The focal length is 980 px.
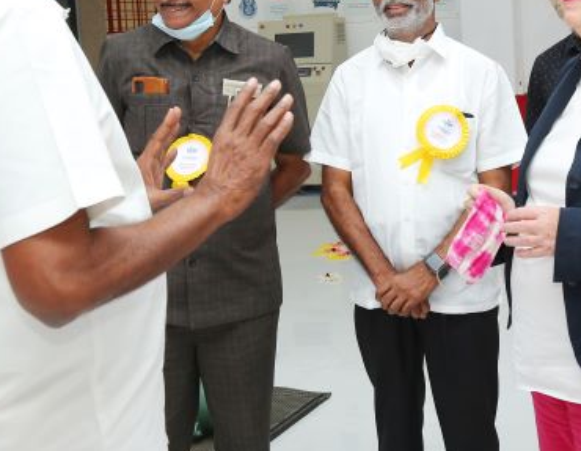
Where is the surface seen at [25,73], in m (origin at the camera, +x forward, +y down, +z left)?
(1.22, -0.19, 0.32)

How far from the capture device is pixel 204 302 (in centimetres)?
252

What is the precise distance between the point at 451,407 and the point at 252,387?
0.53 metres

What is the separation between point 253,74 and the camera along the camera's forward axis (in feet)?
8.44

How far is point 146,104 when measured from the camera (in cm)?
255

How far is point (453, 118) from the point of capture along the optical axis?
2.47m

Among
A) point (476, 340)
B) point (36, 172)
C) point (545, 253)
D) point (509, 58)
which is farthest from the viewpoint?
point (509, 58)

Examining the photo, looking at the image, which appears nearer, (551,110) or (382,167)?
(551,110)

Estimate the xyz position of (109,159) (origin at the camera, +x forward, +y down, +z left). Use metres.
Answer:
(1.25, -0.08, 0.23)

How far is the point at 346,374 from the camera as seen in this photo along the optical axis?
453cm

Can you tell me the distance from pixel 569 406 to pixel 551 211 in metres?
0.40

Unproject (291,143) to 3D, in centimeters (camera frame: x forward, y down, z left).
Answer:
(272, -23, 0)

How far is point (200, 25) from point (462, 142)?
2.41ft

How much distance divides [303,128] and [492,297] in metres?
0.71

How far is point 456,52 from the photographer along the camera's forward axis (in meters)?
2.58

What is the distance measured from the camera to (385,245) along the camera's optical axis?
257 centimetres

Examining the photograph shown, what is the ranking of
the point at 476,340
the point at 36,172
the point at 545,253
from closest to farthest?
the point at 36,172, the point at 545,253, the point at 476,340

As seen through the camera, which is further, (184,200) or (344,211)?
(344,211)

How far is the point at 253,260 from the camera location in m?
2.57

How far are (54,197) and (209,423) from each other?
2802mm

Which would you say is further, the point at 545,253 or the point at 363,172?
the point at 363,172

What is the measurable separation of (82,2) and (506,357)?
259 inches

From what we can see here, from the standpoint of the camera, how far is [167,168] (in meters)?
2.22
